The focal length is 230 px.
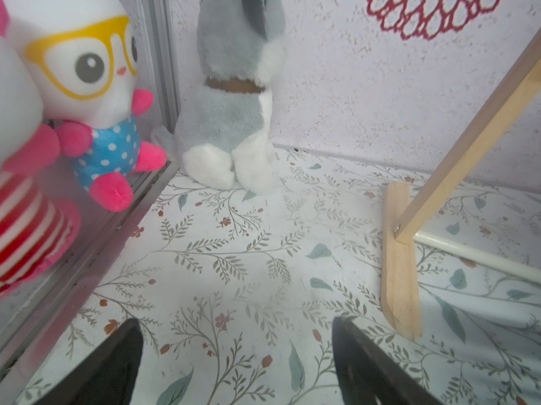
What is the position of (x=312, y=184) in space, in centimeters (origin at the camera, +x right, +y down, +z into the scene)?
(6.1, -2.6, 35.5)

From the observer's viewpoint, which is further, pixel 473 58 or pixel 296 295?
pixel 473 58

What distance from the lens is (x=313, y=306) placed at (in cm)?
22.5

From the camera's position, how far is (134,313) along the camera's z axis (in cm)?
19.5

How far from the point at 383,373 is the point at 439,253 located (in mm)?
270

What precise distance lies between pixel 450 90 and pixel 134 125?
0.46m

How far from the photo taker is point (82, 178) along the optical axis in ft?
0.72

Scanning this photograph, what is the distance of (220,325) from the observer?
0.20m

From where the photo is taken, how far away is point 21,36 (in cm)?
13.0

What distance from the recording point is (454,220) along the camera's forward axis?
33.5 centimetres

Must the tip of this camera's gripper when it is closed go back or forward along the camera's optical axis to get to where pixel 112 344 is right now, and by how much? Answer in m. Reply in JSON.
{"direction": "back", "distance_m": 0.028}

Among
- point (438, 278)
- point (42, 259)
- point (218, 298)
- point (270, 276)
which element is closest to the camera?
point (42, 259)

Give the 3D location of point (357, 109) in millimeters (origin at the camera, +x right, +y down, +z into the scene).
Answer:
(147, -151, 414)

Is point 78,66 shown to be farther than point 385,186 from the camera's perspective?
No

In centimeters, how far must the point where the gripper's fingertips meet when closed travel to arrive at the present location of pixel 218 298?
13.3

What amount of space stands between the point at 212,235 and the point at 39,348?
17.6 cm

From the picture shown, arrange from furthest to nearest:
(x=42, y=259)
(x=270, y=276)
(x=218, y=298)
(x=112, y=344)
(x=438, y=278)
(x=438, y=278) > (x=270, y=276) > (x=218, y=298) > (x=42, y=259) > (x=112, y=344)

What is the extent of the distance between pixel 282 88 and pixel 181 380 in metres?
0.40

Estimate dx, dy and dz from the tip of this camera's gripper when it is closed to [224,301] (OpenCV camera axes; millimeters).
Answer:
(-34, 40, 120)

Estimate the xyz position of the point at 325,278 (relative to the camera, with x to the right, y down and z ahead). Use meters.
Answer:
(0.055, 0.075, 0.247)

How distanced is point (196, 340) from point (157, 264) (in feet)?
0.28

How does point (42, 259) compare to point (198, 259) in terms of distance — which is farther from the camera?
point (198, 259)

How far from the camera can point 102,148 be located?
8.45 inches

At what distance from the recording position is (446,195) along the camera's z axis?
9.53 inches

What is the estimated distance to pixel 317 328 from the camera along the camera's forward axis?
21.1cm

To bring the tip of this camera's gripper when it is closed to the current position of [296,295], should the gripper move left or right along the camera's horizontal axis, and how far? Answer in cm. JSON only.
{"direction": "right", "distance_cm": 3.6}

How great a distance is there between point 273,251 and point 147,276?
0.14m
